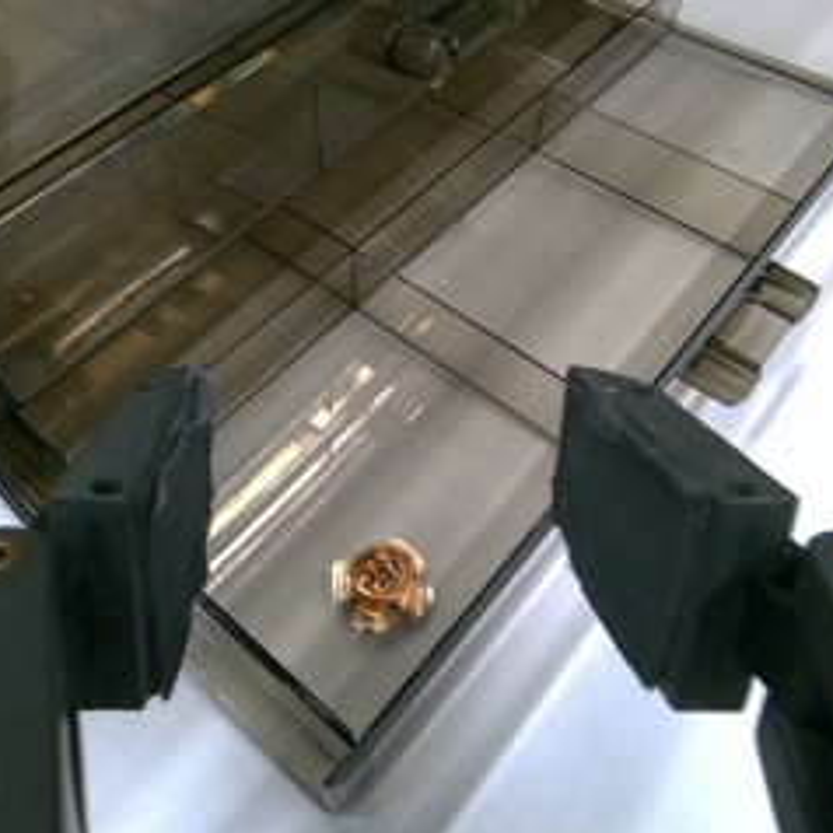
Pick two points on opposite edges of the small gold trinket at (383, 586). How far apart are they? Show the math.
Actual size ≈ 1.4 cm
Edges: (353, 600), (426, 567)
Apparent size = √((426 - 353)² + (600 - 567)²) = 80 px
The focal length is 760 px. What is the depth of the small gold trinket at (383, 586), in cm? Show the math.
Depth = focal length × actual size / apparent size = 760 × 1.4 / 80 = 13.3 cm
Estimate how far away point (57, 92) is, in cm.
9.9
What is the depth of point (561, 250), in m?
0.184
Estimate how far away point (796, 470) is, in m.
0.146
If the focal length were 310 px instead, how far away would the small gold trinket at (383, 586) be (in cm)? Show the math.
Depth = focal length × actual size / apparent size = 310 × 1.4 / 80 = 5.4 cm
